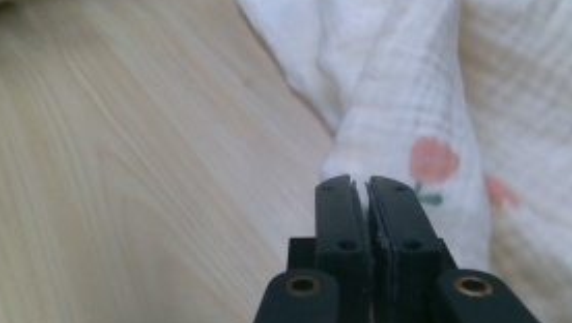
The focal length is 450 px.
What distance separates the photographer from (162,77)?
259 millimetres

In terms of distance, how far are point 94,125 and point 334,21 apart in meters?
0.14

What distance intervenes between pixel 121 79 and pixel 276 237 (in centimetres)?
15.6

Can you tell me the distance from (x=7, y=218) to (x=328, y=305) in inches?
8.47

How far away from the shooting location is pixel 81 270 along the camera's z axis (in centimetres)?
19.1

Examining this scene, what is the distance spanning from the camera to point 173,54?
10.66 inches

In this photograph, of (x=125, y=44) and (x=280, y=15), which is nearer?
(x=280, y=15)

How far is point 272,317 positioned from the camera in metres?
0.06

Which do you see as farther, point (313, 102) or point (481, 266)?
point (313, 102)

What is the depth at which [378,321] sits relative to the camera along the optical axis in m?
0.08

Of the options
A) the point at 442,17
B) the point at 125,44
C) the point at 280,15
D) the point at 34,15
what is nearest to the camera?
the point at 442,17

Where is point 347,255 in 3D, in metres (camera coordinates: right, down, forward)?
(0.010, 0.016, 0.075)

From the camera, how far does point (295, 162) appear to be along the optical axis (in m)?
0.19

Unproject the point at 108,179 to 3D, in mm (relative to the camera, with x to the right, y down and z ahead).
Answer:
(-84, 9, 221)

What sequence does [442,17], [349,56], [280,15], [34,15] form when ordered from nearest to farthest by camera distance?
1. [442,17]
2. [349,56]
3. [280,15]
4. [34,15]

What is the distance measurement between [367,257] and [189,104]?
0.18 metres

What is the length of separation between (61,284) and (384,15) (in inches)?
6.86

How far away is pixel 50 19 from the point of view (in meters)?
0.36

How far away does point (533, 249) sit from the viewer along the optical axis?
0.14 metres

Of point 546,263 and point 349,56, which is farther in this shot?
point 349,56

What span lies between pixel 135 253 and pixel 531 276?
14.7cm

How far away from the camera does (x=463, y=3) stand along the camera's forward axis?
0.652ft

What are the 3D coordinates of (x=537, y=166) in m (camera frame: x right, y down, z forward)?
(0.089, 0.002, 0.153)
